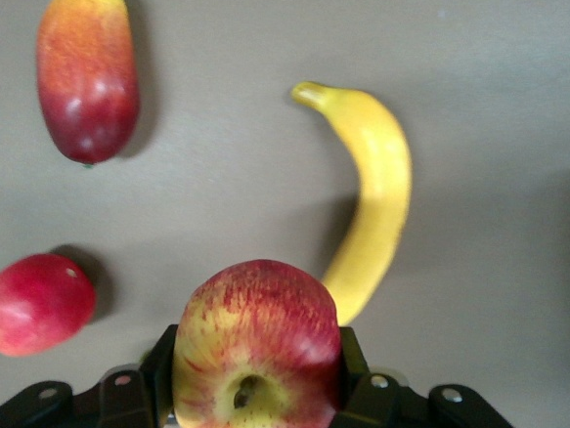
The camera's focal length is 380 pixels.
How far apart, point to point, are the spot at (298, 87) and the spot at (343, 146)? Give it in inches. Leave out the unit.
2.2
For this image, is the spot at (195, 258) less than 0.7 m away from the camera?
yes
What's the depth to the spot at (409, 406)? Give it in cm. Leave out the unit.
10.8
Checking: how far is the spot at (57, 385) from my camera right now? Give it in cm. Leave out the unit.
10.9
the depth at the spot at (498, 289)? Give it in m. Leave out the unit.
0.312
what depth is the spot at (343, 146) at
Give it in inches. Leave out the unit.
11.6
